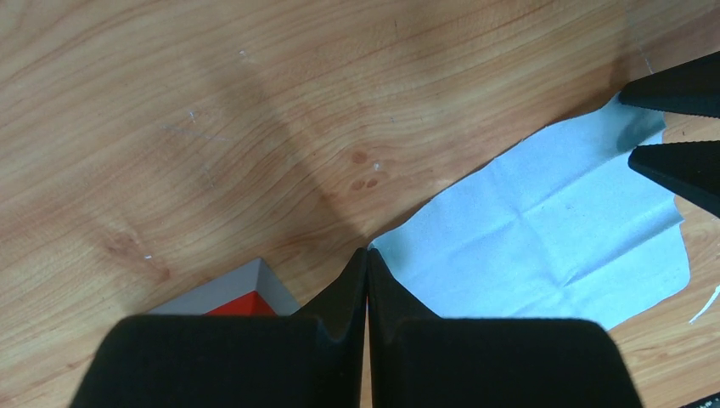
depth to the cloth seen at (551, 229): 16.0 centimetres
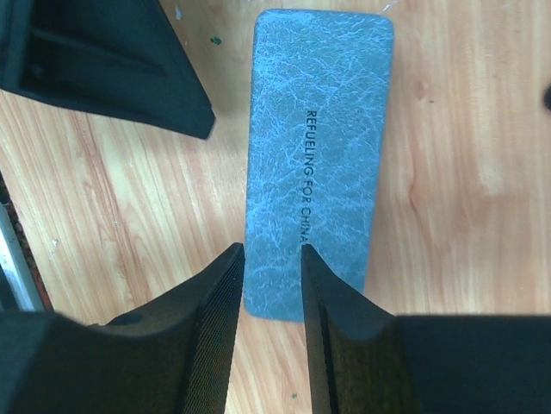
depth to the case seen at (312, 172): 18.5 centimetres
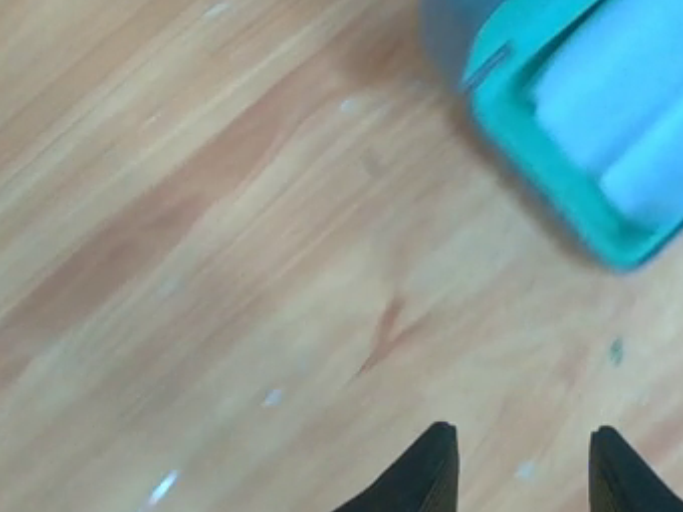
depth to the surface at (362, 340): 24.5 centimetres
